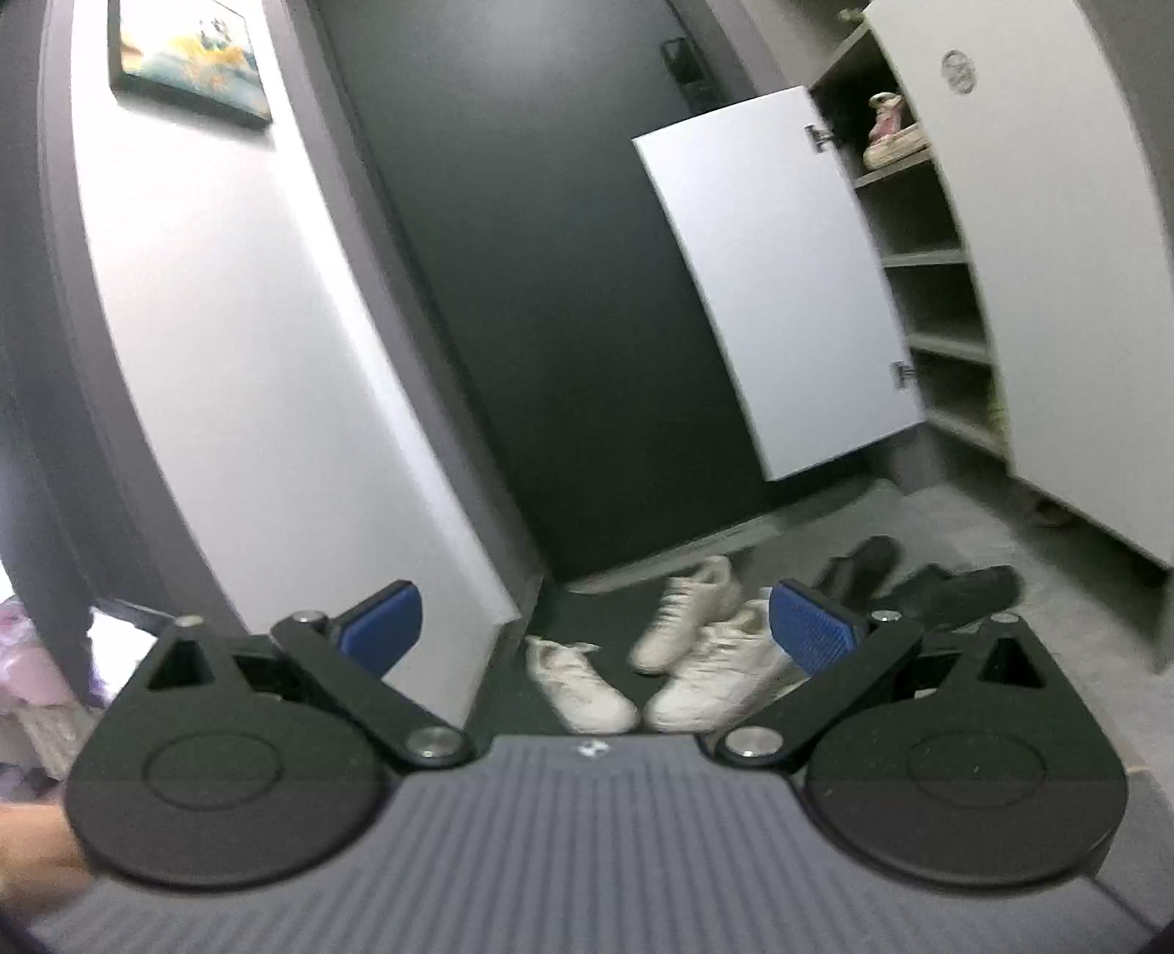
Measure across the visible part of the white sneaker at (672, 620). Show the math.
Actual span ≈ 27.0 cm
Edges: (629, 659), (731, 569)
Span in pixels = √((731 − 629)² + (659 − 569)²) = 136 px
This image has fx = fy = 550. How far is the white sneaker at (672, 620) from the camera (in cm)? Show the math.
Distance from the camera = focal length × actual span / span in pixels = 550 × 27.0 / 136 = 109.2 cm
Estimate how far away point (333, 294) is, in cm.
108.3
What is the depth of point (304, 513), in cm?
77.8
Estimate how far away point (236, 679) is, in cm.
6.1
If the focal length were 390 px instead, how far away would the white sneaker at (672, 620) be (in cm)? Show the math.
Distance from the camera = focal length × actual span / span in pixels = 390 × 27.0 / 136 = 77.4 cm
